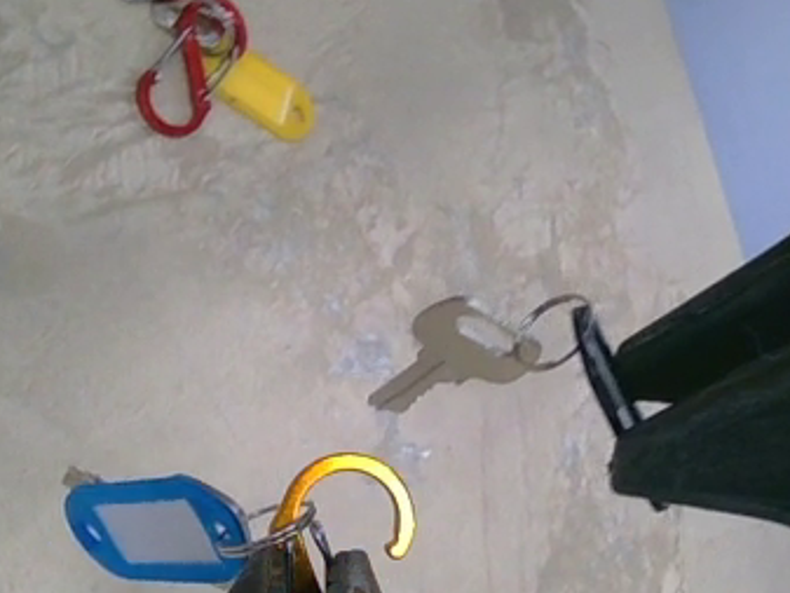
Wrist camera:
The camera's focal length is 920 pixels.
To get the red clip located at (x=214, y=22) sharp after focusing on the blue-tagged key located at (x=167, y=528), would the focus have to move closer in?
no

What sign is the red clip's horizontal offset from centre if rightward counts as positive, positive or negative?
negative

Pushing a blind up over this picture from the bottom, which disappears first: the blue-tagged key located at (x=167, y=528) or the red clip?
the blue-tagged key

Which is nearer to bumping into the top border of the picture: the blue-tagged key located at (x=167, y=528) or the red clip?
the red clip

